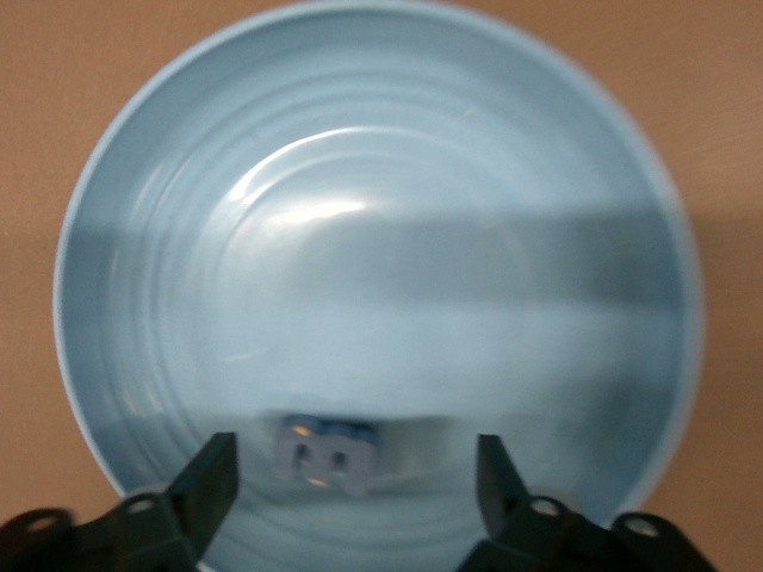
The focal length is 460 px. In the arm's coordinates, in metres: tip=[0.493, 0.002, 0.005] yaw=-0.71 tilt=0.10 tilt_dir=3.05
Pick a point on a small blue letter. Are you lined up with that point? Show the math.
Small blue letter: at (324, 454)
Going straight down, the gripper lands at: (356, 464)
Offset right in the picture ≈ -0.012 m
Offset up in the picture ≈ 0.003 m
Picture right, in the arm's axes = (cos(yaw), sin(yaw)) = (cos(-0.71), sin(-0.71)) = (0.758, -0.652)
Picture up, in the arm's axes = (-sin(yaw), cos(yaw)) = (0.652, 0.758)
Move = offset right · picture right + offset up · picture up = -0.012 · (0.758, -0.652) + 0.003 · (0.652, 0.758) = (-0.007, 0.010) m
New position = tip + move = (0.493, 0.002) + (-0.007, 0.010) = (0.486, 0.012) m
Distance to move = √((-0.007)² + 0.010²) = 0.012 m
Lined up (within 0.02 m)? 0.012 < 0.02, so yes
